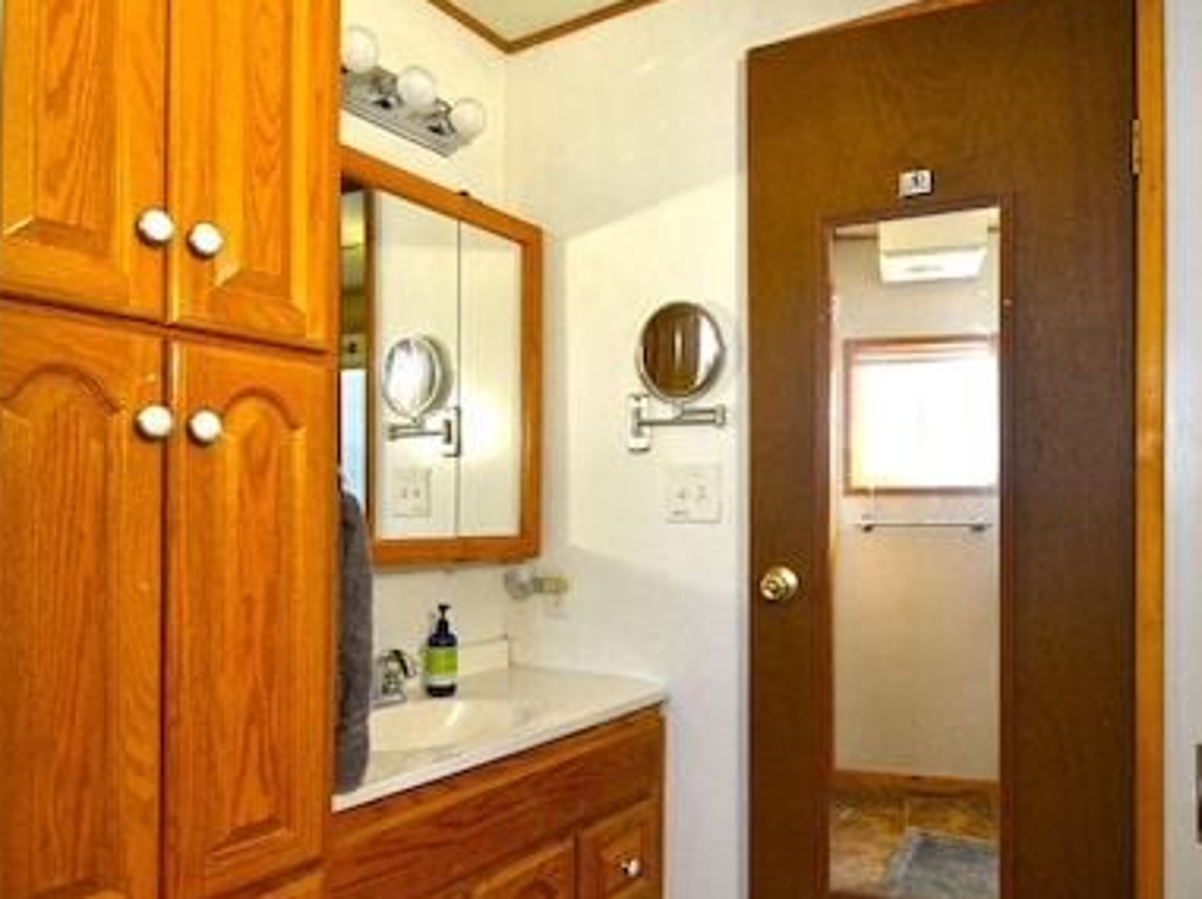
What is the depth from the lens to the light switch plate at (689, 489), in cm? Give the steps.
Opposite edges: (693, 463), (693, 523)
Actual size across the view ≈ 14.4 cm
Size in the image = 523 - 463 = 60 px
Focal length ≈ 820 px
Distance from the camera = focal length * actual size / size in the image = 820 * 14.4 / 60 = 196.8 cm
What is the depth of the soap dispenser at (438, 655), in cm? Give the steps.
Opposite edges: (441, 603), (440, 697)
Actual size across the view ≈ 21.2 cm
Size in the image = sqrt((441 - 440)^2 + (697 - 603)^2) = 94 px
Distance from the camera = focal length * actual size / size in the image = 820 * 21.2 / 94 = 184.9 cm
